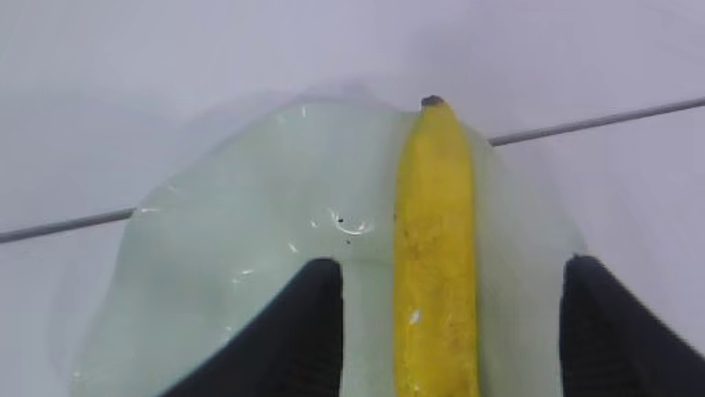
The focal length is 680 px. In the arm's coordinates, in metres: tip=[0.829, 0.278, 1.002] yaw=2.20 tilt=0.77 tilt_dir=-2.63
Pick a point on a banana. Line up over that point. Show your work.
Banana: at (442, 287)
Going straight down, the gripper lands at: (398, 366)
Error right in the image ≈ 0.018 m
Error up in the image ≈ 0.033 m
Image right, in the arm's axes = (cos(yaw), sin(yaw)) = (cos(2.20), sin(2.20)) = (-0.589, 0.808)
Image up, in the arm's axes = (-sin(yaw), cos(yaw)) = (-0.808, -0.589)
Move = error right * image right + error up * image up = 0.018 * (-0.589, 0.808) + 0.033 * (-0.808, -0.589) = (-0.037, -0.005) m
New position = tip + move = (0.829, 0.278) + (-0.037, -0.005) = (0.792, 0.273) m
Distance to move = sqrt((-0.037)^2 + (-0.005)^2) = 0.037 m
Lined up before moving (within 0.02 m)? 0.037 >= 0.02, so no
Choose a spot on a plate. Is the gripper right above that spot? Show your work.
Plate: at (222, 287)
Going straight down, the gripper lands at: (398, 366)
Error right in the image ≈ -0.082 m
Error up in the image ≈ 0.035 m
Image right, in the arm's axes = (cos(yaw), sin(yaw)) = (cos(2.20), sin(2.20)) = (-0.589, 0.808)
Image up, in the arm's axes = (-sin(yaw), cos(yaw)) = (-0.808, -0.589)
Move = error right * image right + error up * image up = -0.082 * (-0.589, 0.808) + 0.035 * (-0.808, -0.589) = (0.020, -0.087) m
New position = tip + move = (0.829, 0.278) + (0.020, -0.087) = (0.849, 0.191) m
Distance to move = sqrt(0.020^2 + (-0.087)^2) = 0.089 m
Lined up (within 0.02 m)? 0.089 >= 0.02, so no
